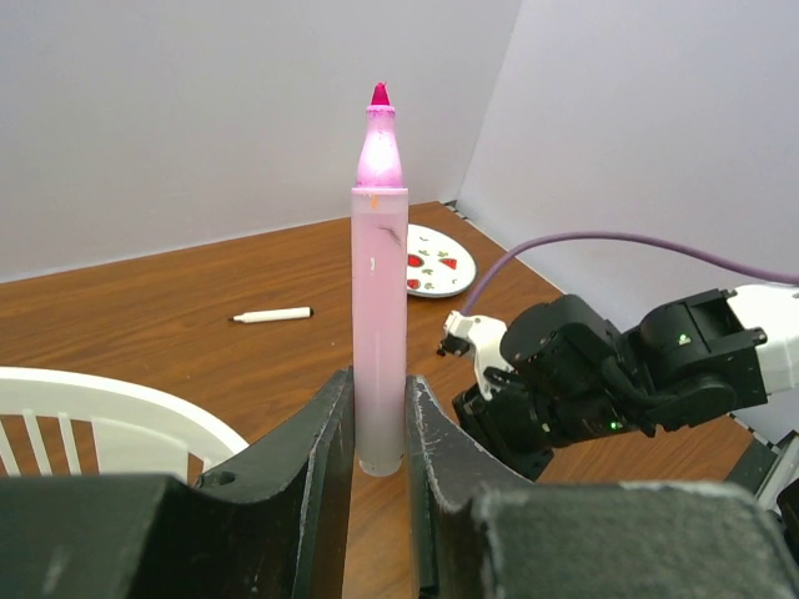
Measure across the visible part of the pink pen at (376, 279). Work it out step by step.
True span ≈ 1.4 cm
Endpoints: (352, 279), (406, 279)
Span in pixels = 406 - 352 = 54 px
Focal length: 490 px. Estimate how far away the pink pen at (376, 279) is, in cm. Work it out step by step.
Distance = focal length × true span / span in pixels = 490 × 1.4 / 54 = 12.7 cm
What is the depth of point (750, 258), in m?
0.70
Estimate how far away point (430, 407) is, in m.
0.11
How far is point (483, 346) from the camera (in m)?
0.43
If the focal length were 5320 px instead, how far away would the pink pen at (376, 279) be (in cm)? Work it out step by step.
Distance = focal length × true span / span in pixels = 5320 × 1.4 / 54 = 137.9 cm
